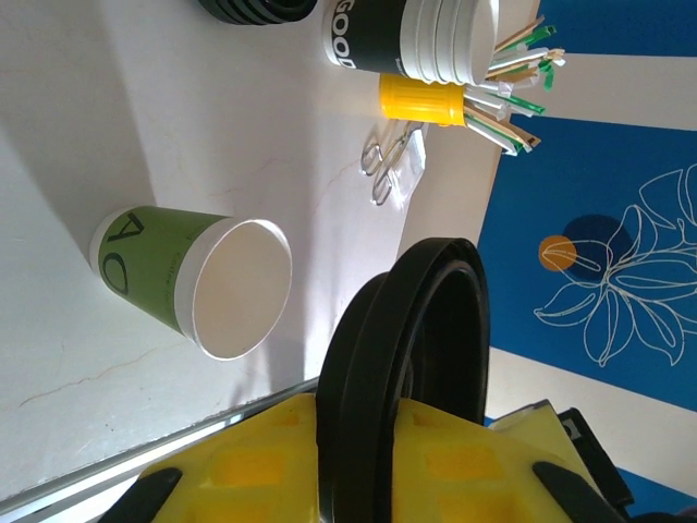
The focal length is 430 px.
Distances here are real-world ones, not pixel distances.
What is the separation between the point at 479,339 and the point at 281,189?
32.4 centimetres

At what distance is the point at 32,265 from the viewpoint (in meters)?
0.25

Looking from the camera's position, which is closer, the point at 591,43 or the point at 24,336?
the point at 24,336

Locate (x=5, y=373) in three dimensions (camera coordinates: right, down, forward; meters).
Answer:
(-0.202, 0.066, 0.250)

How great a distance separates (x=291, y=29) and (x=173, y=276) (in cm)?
28.0

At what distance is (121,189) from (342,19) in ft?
0.90

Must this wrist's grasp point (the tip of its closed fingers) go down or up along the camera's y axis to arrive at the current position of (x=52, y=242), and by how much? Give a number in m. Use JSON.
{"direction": "up", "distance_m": 0.046}

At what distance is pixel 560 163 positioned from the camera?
72.8 cm

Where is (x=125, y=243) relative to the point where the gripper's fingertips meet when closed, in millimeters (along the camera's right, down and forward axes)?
(-135, -45, 161)

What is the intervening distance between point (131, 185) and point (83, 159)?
0.04m

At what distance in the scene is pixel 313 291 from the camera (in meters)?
0.55

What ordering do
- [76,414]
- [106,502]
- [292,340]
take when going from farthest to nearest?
[292,340]
[106,502]
[76,414]

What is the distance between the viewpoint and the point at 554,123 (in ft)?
2.40

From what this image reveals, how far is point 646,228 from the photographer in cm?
67.3

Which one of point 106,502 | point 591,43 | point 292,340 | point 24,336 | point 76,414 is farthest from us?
point 591,43

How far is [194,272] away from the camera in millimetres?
220

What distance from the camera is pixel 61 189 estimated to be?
0.828 ft

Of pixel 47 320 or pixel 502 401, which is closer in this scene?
pixel 47 320

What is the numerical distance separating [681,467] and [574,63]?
667mm

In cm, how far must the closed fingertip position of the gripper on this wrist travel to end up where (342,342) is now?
1.7

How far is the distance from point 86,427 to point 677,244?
0.79 metres

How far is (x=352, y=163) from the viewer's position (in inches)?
21.90

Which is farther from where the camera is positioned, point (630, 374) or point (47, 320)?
point (630, 374)

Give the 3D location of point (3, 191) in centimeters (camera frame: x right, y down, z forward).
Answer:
(-18.5, -3.7, 22.7)

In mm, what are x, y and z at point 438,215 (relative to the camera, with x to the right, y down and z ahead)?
(169, -87, 813)

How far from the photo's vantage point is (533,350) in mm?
738

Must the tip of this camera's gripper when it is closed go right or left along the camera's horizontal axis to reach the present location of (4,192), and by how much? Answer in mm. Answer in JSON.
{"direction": "left", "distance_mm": 187}
